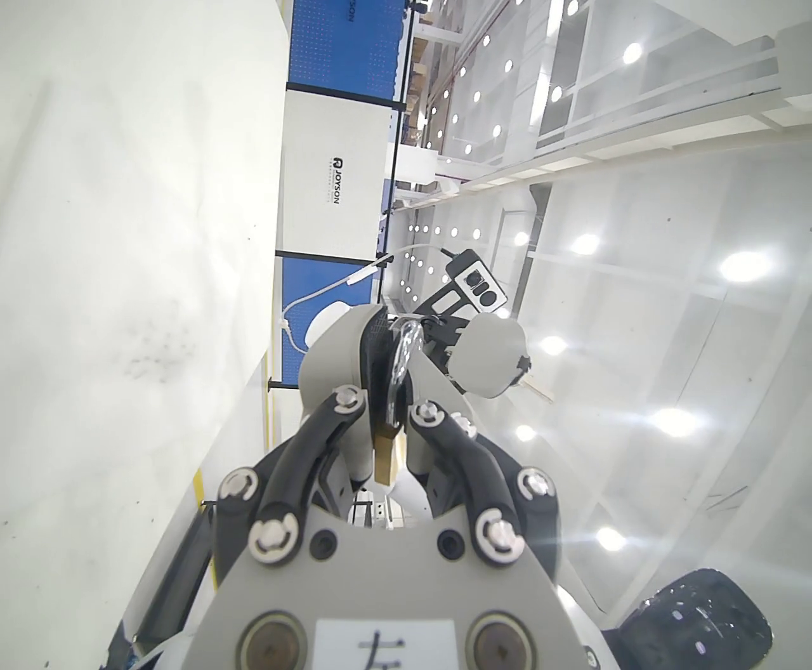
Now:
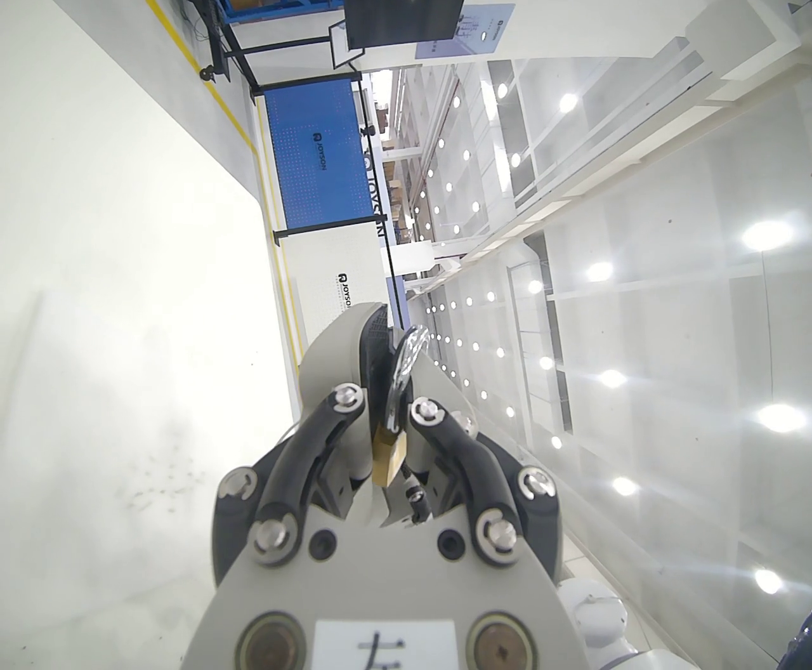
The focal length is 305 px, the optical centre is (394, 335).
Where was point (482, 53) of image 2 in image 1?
out of view
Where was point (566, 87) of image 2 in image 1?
[638, 34]
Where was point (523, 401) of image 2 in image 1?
hidden
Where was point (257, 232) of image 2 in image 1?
[278, 76]
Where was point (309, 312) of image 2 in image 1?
[293, 192]
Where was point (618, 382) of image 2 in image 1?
[556, 350]
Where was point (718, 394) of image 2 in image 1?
[633, 385]
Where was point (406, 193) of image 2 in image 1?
[429, 86]
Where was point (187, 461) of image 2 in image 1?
[181, 332]
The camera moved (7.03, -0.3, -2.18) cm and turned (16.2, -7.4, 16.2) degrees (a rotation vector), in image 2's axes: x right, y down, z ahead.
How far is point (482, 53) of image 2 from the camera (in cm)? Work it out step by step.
Match in image 1: out of view, so can't triangulate
Estimated depth ≈ 290.1 cm
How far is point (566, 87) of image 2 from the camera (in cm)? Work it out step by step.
Match in image 1: (638, 34)
Lens distortion: too large to triangulate
Estimated depth ≈ 419.0 cm
